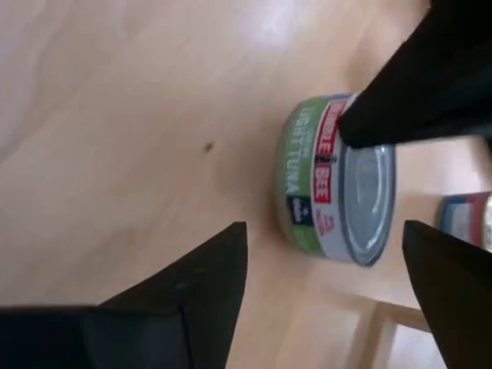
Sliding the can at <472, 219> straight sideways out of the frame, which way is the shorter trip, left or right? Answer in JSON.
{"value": "right"}
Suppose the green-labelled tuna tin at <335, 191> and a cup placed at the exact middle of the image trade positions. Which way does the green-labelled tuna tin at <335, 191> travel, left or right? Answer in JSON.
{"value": "left"}
